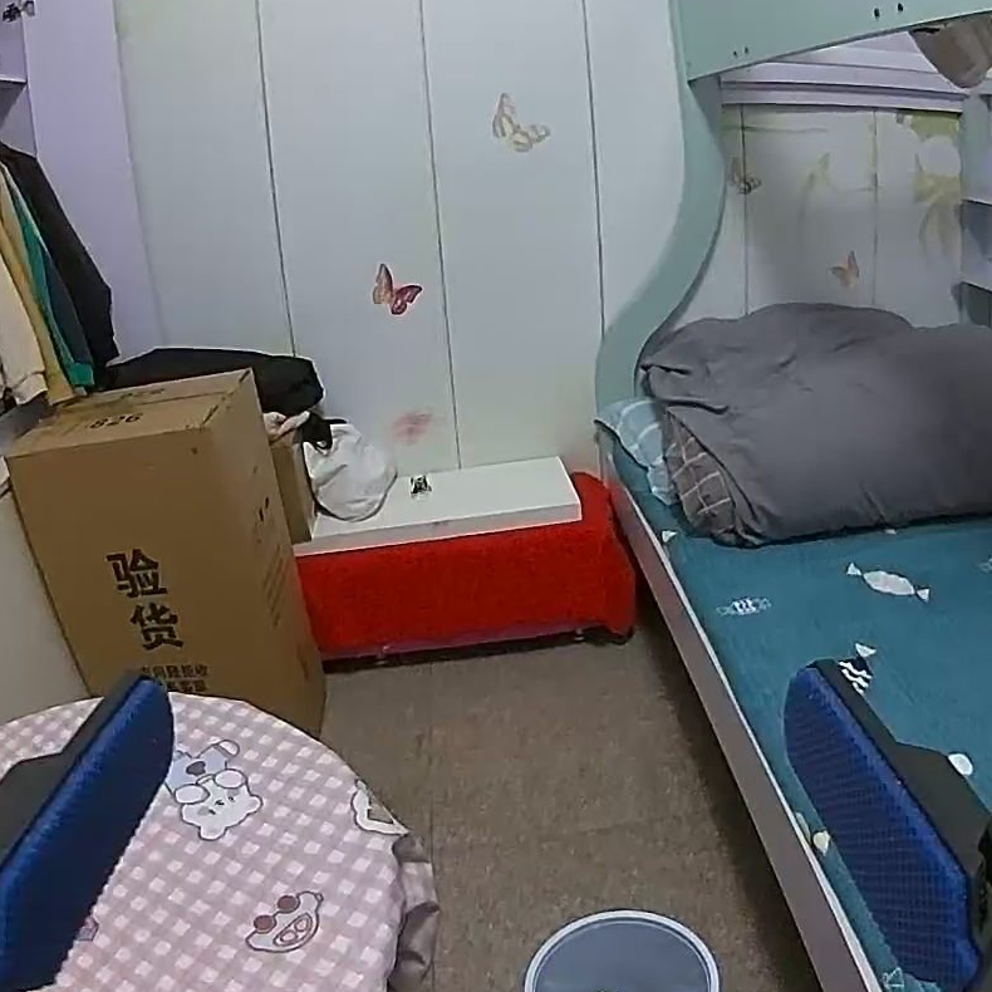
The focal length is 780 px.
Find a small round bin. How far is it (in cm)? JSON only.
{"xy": [646, 958], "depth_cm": 91.2}
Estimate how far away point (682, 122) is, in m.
1.80
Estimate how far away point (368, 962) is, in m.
0.46
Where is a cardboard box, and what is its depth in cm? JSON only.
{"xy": [289, 460], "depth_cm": 173.6}
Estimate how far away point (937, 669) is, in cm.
102.8
